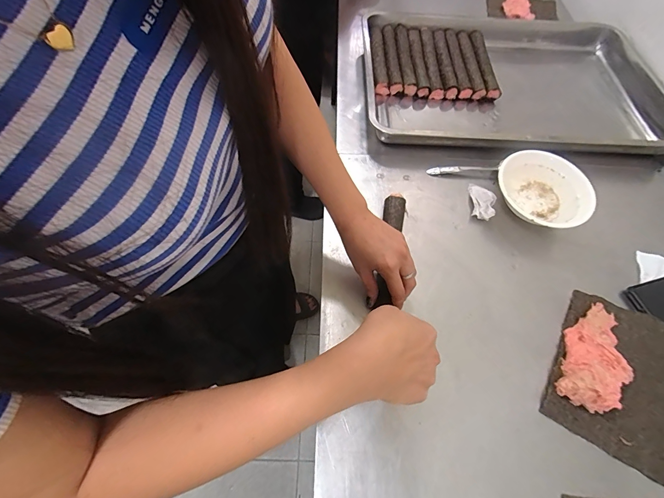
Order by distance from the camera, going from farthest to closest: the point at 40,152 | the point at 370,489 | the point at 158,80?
the point at 370,489, the point at 158,80, the point at 40,152

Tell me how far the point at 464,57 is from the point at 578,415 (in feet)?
2.24

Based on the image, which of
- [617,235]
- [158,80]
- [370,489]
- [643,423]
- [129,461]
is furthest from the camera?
[617,235]

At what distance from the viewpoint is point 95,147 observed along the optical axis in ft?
0.45

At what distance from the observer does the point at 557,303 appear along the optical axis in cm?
48.2

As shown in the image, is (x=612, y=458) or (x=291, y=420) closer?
(x=291, y=420)

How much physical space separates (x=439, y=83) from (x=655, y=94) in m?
0.43

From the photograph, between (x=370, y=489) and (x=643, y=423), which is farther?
(x=643, y=423)

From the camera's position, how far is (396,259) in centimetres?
40.1

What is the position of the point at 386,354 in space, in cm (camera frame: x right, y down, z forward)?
(4.2, 8.2, 25.9)

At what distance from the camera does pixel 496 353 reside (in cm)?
43.9

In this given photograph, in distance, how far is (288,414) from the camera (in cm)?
23.3

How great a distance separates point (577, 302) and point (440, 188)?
0.26m

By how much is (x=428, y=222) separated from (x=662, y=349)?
0.34 m

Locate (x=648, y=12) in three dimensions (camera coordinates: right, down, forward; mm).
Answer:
(804, -602, 850)

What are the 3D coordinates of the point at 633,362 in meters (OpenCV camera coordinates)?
(0.392, 0.148, 0.435)

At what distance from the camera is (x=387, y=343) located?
10.39 inches

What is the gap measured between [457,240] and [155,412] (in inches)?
17.61

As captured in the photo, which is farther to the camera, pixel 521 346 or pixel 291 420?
pixel 521 346

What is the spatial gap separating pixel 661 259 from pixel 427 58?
55.4 cm

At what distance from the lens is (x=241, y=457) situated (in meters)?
0.23

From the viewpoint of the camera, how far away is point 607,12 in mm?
943

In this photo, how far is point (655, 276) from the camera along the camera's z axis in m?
0.49
